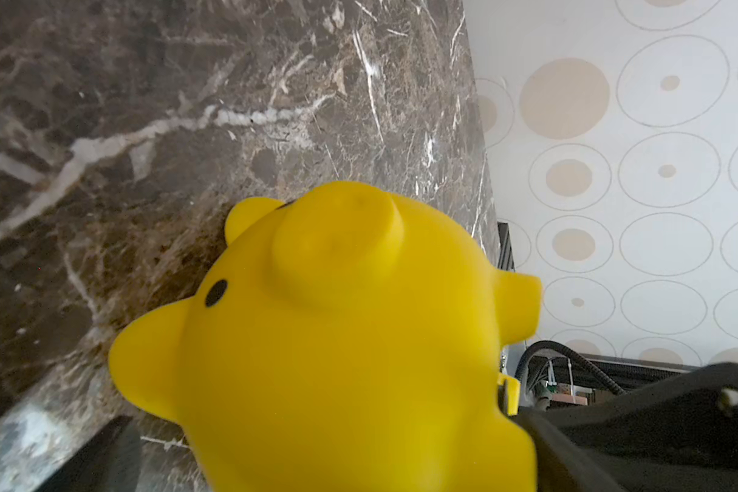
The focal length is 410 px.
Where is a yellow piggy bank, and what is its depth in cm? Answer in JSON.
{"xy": [322, 369], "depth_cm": 8.3}
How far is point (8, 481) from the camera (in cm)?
9.9
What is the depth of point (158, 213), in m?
0.136
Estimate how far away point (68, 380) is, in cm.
11.1
